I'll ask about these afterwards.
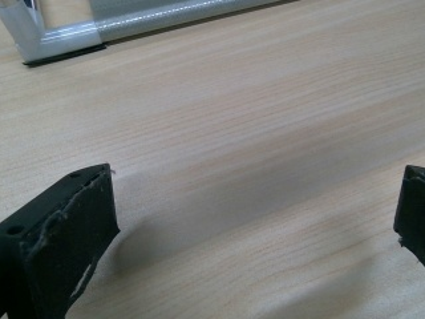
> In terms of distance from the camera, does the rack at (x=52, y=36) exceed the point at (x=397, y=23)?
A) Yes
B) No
B) No
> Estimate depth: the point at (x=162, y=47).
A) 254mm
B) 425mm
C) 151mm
C) 151mm
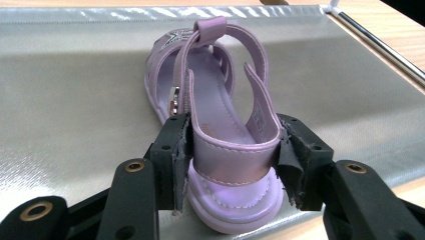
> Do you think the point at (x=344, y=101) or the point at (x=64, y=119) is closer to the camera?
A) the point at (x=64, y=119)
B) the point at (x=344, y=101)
A) the point at (x=64, y=119)
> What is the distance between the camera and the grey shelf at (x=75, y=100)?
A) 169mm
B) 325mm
A) 169mm
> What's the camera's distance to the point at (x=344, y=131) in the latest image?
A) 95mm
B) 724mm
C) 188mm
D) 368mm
C) 188mm
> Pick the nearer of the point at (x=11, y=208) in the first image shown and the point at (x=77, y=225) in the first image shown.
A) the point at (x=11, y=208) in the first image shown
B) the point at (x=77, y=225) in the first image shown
B) the point at (x=77, y=225) in the first image shown
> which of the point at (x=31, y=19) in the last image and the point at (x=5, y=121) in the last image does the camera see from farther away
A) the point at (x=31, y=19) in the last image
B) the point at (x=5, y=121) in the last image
A) the point at (x=31, y=19) in the last image
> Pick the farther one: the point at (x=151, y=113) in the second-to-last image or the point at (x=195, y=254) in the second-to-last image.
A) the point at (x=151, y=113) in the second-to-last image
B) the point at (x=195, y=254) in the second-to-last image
A) the point at (x=151, y=113) in the second-to-last image
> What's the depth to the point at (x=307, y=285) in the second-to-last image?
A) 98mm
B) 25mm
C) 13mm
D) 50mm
A) 98mm
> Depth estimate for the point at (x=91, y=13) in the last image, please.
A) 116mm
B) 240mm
B) 240mm
